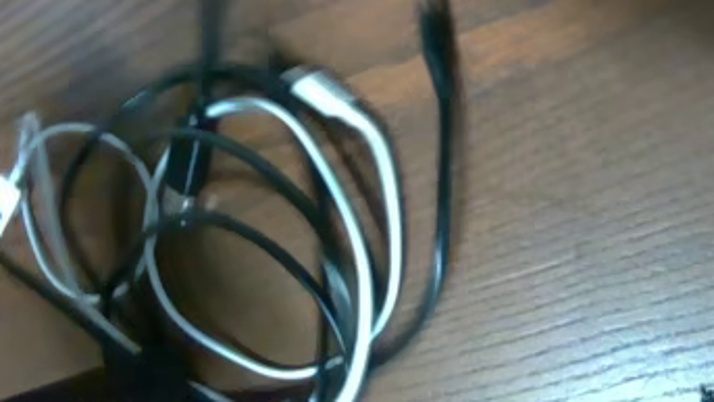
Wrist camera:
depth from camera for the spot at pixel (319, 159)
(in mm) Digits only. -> 242
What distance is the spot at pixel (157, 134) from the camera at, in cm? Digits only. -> 28.0
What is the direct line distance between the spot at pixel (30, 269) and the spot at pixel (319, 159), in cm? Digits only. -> 16.6
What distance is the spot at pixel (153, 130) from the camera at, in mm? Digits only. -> 281
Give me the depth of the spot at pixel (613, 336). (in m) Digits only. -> 0.192
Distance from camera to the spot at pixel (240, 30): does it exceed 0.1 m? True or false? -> true
